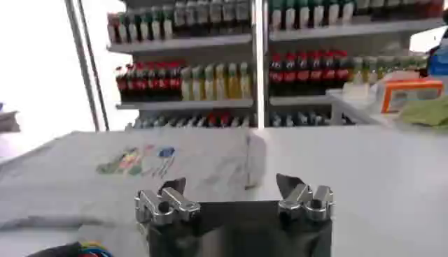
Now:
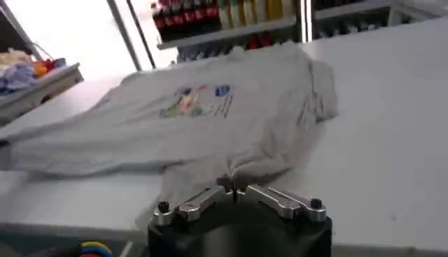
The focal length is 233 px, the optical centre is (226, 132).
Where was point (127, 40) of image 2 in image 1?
[88, 95]
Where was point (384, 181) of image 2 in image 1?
out of view
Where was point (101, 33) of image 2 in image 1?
[63, 83]
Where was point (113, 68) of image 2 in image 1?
[67, 119]
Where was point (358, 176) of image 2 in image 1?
out of view
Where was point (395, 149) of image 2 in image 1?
out of view
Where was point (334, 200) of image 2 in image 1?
out of view
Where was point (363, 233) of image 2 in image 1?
out of view
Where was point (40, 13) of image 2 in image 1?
out of view
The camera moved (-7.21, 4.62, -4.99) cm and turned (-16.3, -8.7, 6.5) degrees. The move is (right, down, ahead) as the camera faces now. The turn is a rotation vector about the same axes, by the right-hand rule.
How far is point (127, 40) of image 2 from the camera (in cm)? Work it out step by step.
In image 1: (88, 95)
Lens distortion: small
Without the rotation = (88, 95) rotated by (16.3, 8.7, -6.5) degrees = (117, 42)
Shift in x = 117 - 127 = -10 px
Pixels from centre = 117 - 226 = -109 px
Depth = (focal length * move right - pixels from centre * move ahead) / shift = (233 * (-7.21) - (-109) * (-4.99)) / (-10) = (-1679.93 - 543.91) / (-10) = -2223.84 / (-10) = 222.4 cm
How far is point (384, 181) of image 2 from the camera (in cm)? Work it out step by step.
In image 1: out of view, so can't triangulate
Estimated depth ~ 24.9 cm
